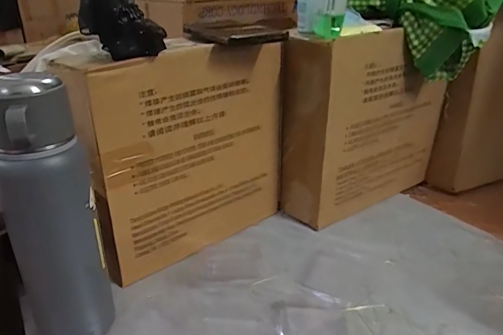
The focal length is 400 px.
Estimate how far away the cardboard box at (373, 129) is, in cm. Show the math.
Endpoints: (340, 36), (339, 221)
Real size ~ 28.7 cm
Apparent size = sqrt((340 - 339)**2 + (221 - 36)**2) = 185 px
Depth = focal length * real size / apparent size = 400 * 28.7 / 185 = 62.1 cm
